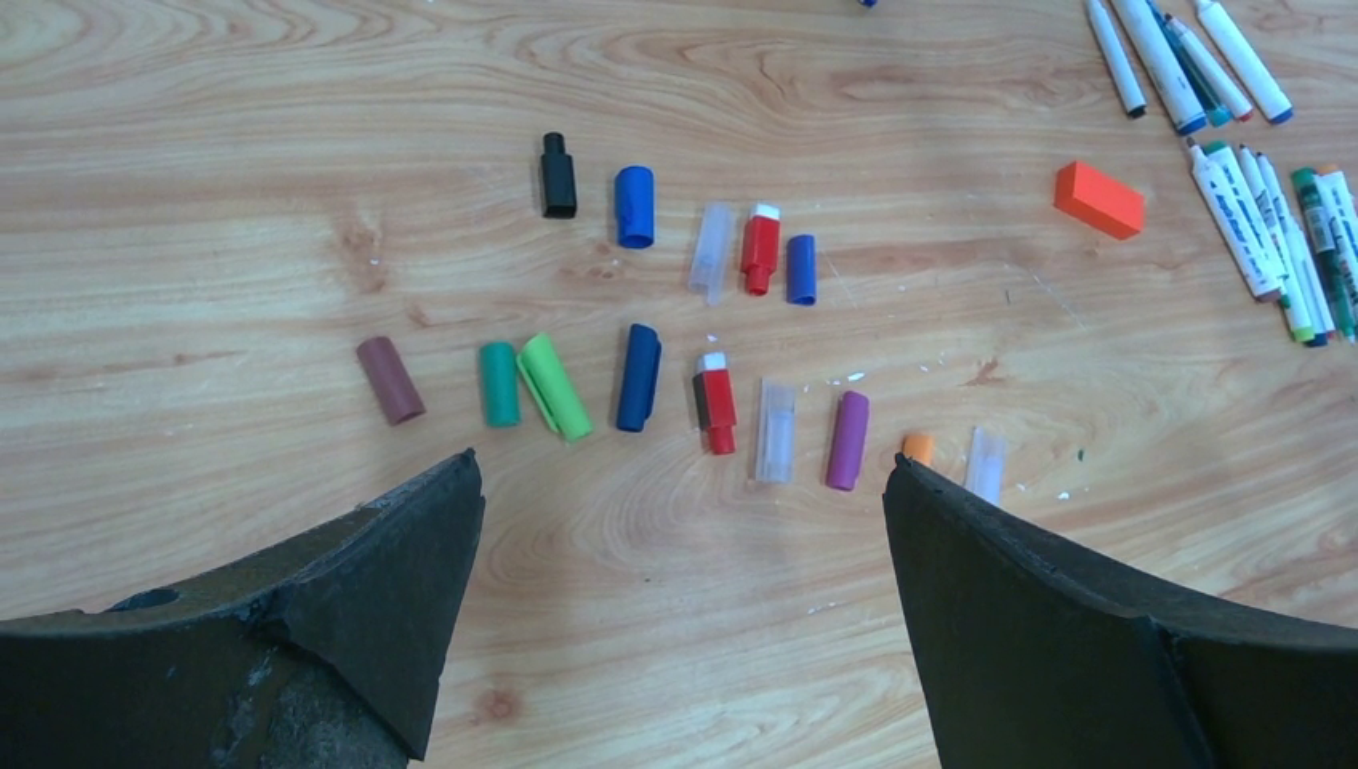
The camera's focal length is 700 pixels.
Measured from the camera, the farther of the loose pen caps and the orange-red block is the orange-red block.
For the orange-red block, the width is 2.9 centimetres.
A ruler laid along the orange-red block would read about 5.6 centimetres.
